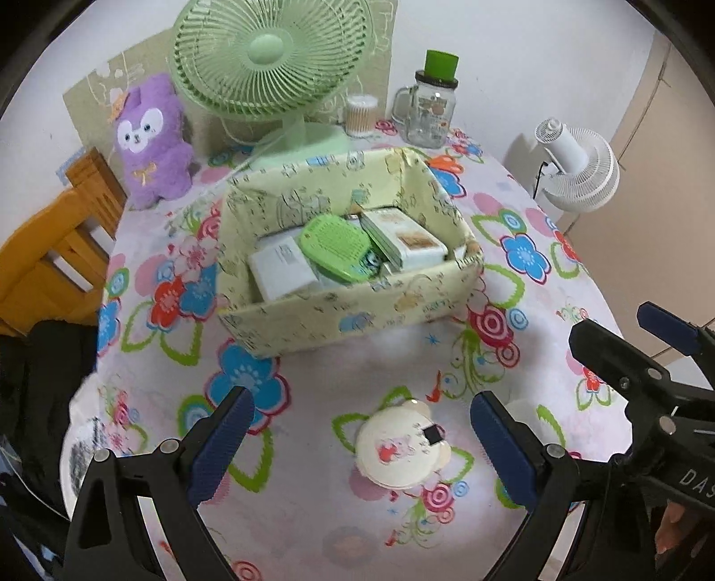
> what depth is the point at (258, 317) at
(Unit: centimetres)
It's 17.1 cm away.
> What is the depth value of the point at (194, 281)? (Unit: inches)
I'd estimate 11.2 in.
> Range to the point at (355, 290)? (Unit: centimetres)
Estimated at 17.3 cm.
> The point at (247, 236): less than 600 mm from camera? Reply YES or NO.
YES
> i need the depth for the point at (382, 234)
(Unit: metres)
I'd estimate 0.247 m.
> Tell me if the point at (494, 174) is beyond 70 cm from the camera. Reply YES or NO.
NO
